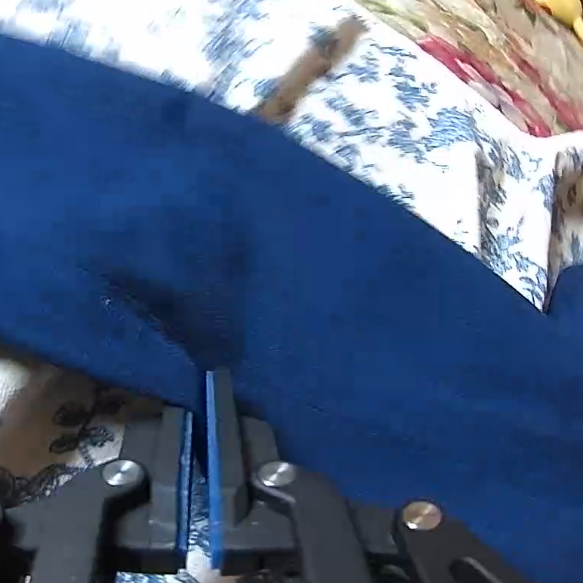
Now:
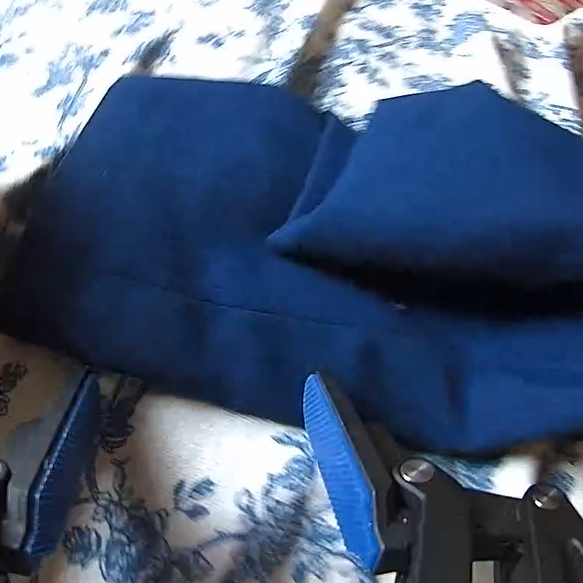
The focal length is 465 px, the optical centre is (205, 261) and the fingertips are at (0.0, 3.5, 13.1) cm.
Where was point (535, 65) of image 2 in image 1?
[513, 187]
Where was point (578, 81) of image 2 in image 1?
[553, 214]
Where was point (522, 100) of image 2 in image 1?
[488, 240]
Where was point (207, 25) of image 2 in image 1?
[143, 59]
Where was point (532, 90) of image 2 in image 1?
[502, 221]
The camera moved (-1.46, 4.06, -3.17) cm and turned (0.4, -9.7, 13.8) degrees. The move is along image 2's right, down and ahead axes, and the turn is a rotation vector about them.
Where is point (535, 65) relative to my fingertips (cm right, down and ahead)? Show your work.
In image 1: (513, 187)
Lens distortion: too large to triangulate
Depth ≈ 19.7 cm
Right of the camera ≈ 18.7 cm
Down from the camera ≈ -11.1 cm
Offset = (right, down, depth) − fingertips = (18.7, -11.1, 19.7) − (0.0, 3.5, 13.1) = (18.7, -14.6, 6.6) cm
Between the fingers? no
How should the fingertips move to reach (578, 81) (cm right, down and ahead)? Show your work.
In image 1: (553, 214)
Lens distortion: too large to triangulate
Depth ≈ 19.0 cm
Right of the camera ≈ 21.7 cm
Down from the camera ≈ -10.5 cm
Offset = (right, down, depth) − fingertips = (21.7, -10.5, 19.0) − (0.0, 3.5, 13.1) = (21.7, -14.0, 5.9) cm
Between the fingers? no
